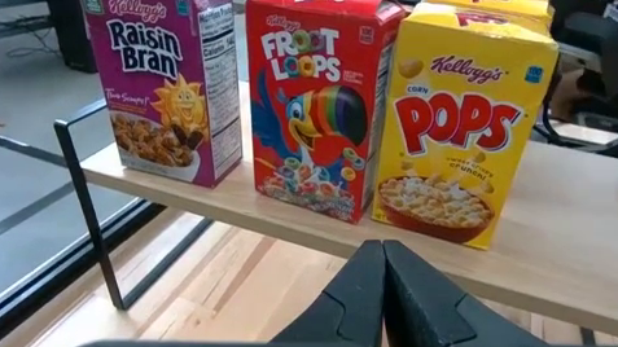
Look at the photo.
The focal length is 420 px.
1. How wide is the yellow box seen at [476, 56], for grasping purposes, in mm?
Approximately 72 millimetres.
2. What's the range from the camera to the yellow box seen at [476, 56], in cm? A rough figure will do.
Estimated at 19 centimetres.
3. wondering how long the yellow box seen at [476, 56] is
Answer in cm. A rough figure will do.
12 centimetres, roughly.
